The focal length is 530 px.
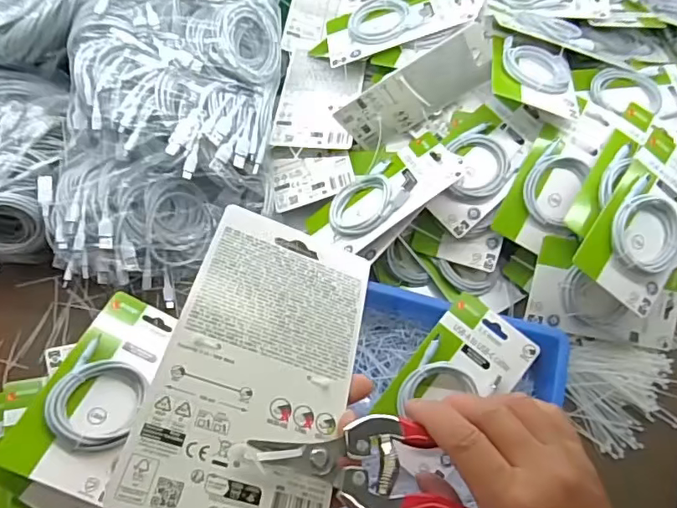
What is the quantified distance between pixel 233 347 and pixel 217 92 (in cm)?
38.9

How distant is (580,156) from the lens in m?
0.567

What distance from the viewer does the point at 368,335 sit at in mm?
589

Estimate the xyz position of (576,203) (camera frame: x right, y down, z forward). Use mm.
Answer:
(258, -54, 548)

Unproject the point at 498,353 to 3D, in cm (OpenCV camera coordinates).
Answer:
(16.6, 10.3, 53.0)

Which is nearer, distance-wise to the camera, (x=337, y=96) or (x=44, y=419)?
(x=44, y=419)

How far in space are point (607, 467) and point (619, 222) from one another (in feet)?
0.855

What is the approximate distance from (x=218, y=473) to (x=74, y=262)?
15.53 inches

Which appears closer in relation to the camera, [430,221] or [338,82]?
[430,221]

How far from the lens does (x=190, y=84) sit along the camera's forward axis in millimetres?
582

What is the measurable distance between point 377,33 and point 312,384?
1.608ft

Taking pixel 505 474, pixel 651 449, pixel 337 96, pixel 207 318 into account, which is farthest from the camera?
pixel 337 96

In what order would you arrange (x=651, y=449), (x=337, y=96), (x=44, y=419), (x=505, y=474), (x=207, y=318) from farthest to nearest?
(x=337, y=96), (x=651, y=449), (x=44, y=419), (x=207, y=318), (x=505, y=474)

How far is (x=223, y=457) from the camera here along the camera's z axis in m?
0.252

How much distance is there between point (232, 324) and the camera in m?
0.290

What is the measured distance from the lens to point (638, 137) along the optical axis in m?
0.560

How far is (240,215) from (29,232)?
1.311 ft

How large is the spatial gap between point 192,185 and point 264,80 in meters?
0.150

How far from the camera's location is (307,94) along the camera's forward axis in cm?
67.6

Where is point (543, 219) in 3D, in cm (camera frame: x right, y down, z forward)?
(22.6, -3.8, 56.0)

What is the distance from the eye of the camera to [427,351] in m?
0.528

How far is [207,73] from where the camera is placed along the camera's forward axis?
59.0cm

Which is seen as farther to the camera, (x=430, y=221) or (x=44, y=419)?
(x=430, y=221)
